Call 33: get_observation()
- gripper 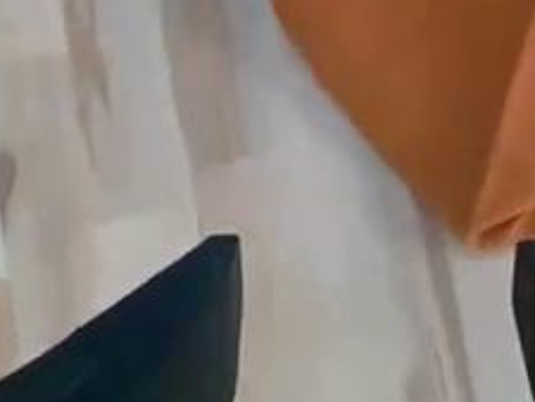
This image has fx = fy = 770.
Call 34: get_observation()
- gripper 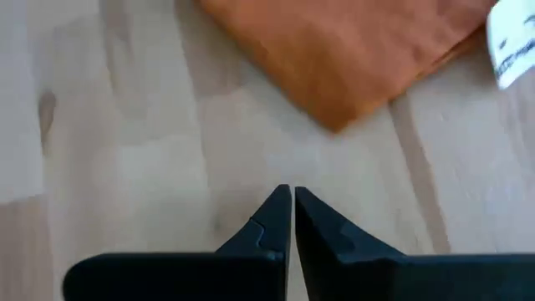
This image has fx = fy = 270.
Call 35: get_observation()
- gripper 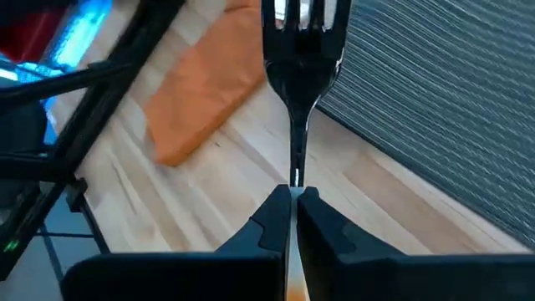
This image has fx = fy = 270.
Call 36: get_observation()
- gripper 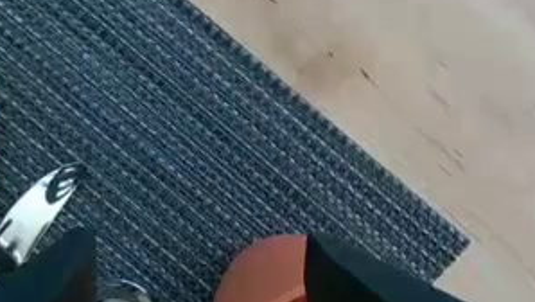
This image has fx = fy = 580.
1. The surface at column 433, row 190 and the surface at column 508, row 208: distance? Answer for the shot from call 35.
approx. 50 millimeters
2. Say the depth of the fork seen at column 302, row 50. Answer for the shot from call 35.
approx. 100 millimeters
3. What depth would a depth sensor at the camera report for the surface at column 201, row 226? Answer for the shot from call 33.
approx. 332 millimeters
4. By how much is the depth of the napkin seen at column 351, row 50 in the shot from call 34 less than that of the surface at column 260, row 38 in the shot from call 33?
209 millimeters
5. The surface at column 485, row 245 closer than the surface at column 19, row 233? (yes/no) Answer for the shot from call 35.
yes
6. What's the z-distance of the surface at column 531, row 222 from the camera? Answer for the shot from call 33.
approx. 303 millimeters
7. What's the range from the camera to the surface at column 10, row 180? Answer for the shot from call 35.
approx. 417 millimeters
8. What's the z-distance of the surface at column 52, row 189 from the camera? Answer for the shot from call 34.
approx. 141 millimeters
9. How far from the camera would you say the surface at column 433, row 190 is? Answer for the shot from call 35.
approx. 231 millimeters
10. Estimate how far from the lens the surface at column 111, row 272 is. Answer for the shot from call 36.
approx. 245 millimeters
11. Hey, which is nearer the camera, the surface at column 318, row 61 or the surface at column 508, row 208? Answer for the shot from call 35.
the surface at column 318, row 61
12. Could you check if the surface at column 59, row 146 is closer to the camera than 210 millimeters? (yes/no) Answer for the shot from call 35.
no
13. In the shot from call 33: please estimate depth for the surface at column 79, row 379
approx. 67 millimeters
